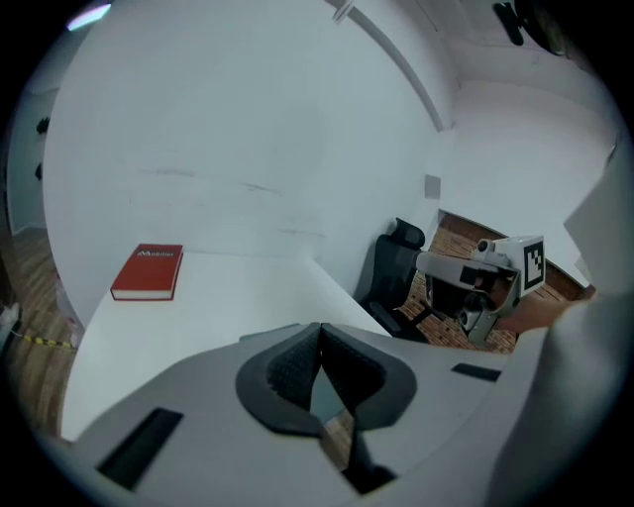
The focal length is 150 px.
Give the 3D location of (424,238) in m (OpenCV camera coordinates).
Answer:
(0.834, -0.109, 1.015)

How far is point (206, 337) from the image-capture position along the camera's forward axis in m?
0.24

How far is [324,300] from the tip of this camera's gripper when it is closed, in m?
0.42

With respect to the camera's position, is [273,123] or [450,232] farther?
[450,232]

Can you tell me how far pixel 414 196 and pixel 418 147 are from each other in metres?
0.39

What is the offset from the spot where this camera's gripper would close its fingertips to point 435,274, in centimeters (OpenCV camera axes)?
(13.2, -2.7, 3.9)

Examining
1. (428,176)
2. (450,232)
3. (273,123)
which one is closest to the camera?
(273,123)

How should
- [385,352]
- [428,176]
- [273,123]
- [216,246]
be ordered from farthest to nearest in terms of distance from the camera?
[428,176] → [216,246] → [273,123] → [385,352]

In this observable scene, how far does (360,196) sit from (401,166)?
42.7 centimetres

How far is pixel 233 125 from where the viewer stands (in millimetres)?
369

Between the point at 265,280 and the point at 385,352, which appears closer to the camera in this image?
the point at 385,352

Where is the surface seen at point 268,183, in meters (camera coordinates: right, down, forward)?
(-0.184, -0.262, 0.527)

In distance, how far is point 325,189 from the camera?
658 millimetres

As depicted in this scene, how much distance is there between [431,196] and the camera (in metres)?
1.11

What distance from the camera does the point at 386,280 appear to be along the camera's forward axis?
1037mm

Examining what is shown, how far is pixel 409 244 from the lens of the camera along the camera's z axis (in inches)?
41.15

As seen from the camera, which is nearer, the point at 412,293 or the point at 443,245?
the point at 443,245

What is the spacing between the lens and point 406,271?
3.591ft

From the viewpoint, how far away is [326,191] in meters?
0.67

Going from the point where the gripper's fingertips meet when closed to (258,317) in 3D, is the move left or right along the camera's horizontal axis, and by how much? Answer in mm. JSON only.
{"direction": "left", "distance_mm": 159}

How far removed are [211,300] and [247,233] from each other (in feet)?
1.02

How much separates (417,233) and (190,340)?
134.0 centimetres

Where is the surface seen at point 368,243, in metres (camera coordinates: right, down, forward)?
(0.349, -0.063, 0.995)

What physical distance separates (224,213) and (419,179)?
1367 millimetres

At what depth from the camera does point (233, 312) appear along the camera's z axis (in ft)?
1.09

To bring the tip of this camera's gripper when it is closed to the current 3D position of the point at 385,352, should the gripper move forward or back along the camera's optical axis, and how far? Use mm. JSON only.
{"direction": "back", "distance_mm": 49}

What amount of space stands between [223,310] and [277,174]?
0.50 meters
